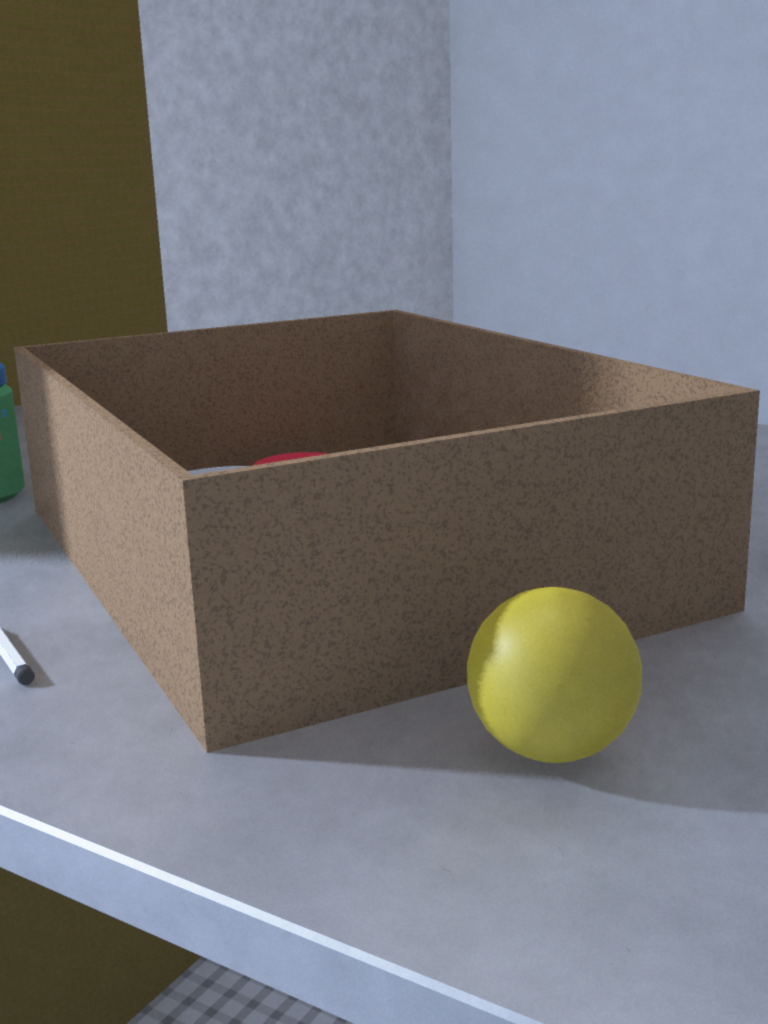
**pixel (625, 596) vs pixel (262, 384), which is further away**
pixel (262, 384)

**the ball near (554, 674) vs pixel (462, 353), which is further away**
pixel (462, 353)

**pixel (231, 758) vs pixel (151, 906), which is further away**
pixel (231, 758)

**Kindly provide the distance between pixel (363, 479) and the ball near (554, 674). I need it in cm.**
12 centimeters

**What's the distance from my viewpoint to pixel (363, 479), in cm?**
47 centimeters

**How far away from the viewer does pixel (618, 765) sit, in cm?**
45 centimeters

